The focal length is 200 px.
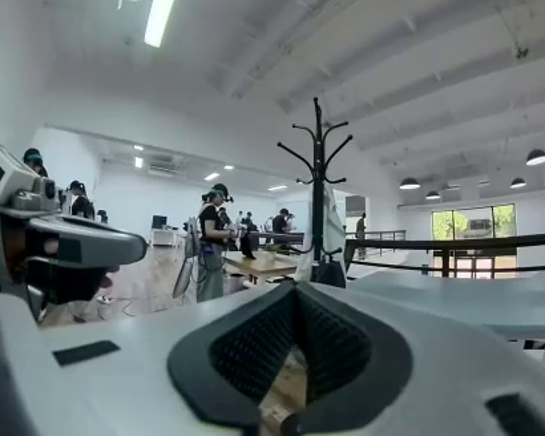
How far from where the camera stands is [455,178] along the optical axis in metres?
4.37

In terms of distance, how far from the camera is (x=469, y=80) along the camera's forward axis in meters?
2.00

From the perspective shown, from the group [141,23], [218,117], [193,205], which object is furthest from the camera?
[193,205]

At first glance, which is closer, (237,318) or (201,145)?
(237,318)

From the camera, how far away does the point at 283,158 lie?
13.584ft

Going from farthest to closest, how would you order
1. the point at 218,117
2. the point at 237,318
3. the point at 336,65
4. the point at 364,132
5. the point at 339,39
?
1. the point at 364,132
2. the point at 218,117
3. the point at 336,65
4. the point at 339,39
5. the point at 237,318

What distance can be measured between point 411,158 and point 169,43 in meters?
6.10

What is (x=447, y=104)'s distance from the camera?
2749 mm

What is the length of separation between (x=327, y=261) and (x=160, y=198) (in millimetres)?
5511

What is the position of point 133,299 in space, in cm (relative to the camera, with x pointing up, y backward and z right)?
(-117.1, -249.3, -191.8)

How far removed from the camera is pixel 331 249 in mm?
984

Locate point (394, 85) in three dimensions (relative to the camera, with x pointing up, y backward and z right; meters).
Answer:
(2.382, -2.763, 2.212)

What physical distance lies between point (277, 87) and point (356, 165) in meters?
3.09

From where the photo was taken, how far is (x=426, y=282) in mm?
1193

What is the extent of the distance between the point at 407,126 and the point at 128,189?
7195 mm

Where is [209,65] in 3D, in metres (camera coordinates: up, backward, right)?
(2.332, -2.556, -1.057)

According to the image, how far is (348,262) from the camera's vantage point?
1.76 m

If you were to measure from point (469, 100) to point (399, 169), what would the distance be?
2955mm

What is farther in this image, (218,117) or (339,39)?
(218,117)

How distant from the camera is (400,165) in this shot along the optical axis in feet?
16.67

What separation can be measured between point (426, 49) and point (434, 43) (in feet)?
0.56

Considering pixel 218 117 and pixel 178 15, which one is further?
pixel 218 117

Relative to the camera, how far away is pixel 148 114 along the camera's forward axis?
2599 mm
